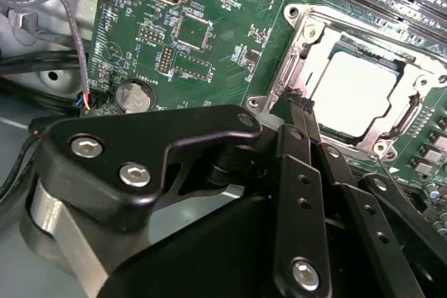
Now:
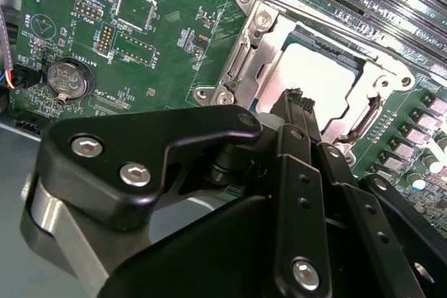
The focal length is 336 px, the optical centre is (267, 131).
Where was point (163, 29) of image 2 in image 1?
[218, 47]
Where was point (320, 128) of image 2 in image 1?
[365, 127]
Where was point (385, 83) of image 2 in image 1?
[423, 82]
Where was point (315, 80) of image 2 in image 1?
[359, 84]
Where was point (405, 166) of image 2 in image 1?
[443, 157]
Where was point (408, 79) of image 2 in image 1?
[445, 77]
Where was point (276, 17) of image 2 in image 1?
[322, 29]
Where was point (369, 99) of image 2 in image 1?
[409, 97]
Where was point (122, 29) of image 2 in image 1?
[181, 50]
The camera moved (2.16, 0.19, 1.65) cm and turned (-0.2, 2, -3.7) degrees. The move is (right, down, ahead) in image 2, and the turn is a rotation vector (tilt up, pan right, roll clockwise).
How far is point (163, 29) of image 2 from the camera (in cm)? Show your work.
Same point in image 1: (218, 47)
Lens distortion: small
Corrected for the turn = (218, 47) rotated by (0.2, -2, 3.7) degrees = (212, 42)
Shift in x = 212 - 163 = 49 px
Pixels from centre = 212 - 267 = -55 px
Depth = (focal length * move right - pixels from centre * move ahead) / shift = (336 * 2.16 - (-55) * 1.65) / 49 = (725.76 - (-90.75)) / 49 = 816.51 / 49 = 16.7 cm
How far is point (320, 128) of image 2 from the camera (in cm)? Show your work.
Same point in image 1: (365, 127)
Lens distortion: small
Corrected for the turn = (365, 127) rotated by (0.2, -2, 3.7) degrees = (352, 132)
Shift in x = 352 - 320 = 32 px
Pixels from centre = 352 - 267 = 85 px
Depth = (focal length * move right - pixels from centre * move ahead) / shift = (336 * 2.16 - 85 * 1.65) / 32 = (725.76 - 140.25) / 32 = 585.51 / 32 = 18.3 cm
